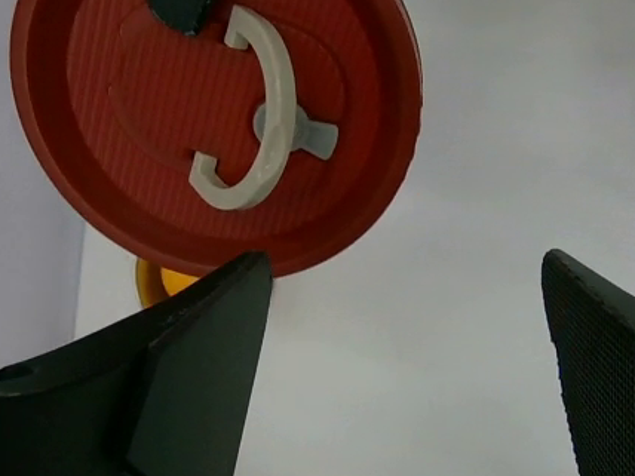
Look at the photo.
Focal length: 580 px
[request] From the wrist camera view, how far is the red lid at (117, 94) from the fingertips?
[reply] Close to 93 millimetres.
